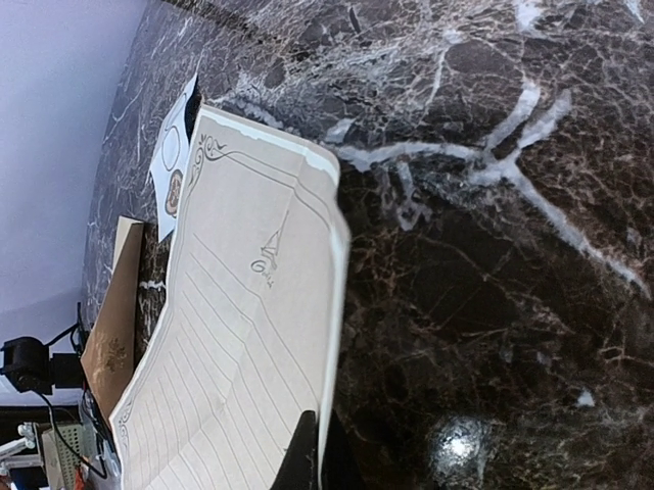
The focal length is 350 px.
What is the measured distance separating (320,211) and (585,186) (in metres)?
0.08

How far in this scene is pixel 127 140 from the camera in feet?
1.25

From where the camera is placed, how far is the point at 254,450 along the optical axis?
0.13 metres

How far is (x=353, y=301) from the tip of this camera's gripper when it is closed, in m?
0.04

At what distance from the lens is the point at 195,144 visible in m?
0.20

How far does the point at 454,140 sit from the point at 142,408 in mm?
255

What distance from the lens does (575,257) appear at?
62 mm

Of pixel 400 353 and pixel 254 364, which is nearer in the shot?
pixel 400 353

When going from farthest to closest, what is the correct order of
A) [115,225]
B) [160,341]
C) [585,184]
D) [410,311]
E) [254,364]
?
[115,225] → [160,341] → [254,364] → [410,311] → [585,184]

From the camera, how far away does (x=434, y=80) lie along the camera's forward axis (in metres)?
0.09

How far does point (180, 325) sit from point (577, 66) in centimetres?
21.4

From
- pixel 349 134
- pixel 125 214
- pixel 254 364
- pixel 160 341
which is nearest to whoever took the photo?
pixel 349 134

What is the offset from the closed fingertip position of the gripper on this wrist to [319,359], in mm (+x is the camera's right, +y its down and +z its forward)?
(0, -15, 17)

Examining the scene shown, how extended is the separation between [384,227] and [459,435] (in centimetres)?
6.2

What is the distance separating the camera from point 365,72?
0.365ft

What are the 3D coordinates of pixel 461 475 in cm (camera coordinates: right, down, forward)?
(3.8, 6.1, 7.4)

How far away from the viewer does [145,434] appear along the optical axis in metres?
0.21

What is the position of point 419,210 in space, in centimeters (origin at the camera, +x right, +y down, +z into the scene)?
(2.8, -1.0, 9.3)

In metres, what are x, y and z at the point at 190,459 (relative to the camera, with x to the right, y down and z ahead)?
(-0.073, 0.123, 0.167)

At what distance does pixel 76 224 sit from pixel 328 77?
702mm

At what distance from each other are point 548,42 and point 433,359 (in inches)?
3.53

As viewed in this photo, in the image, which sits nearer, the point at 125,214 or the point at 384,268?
the point at 384,268

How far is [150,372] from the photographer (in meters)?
0.21

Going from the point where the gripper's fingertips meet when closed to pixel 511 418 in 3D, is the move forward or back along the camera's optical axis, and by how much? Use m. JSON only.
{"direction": "back", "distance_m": 0.026}

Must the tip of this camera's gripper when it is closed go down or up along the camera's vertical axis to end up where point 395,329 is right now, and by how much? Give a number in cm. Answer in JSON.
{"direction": "up", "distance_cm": 2.9}

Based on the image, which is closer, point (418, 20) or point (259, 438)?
point (418, 20)

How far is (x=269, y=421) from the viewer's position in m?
0.13
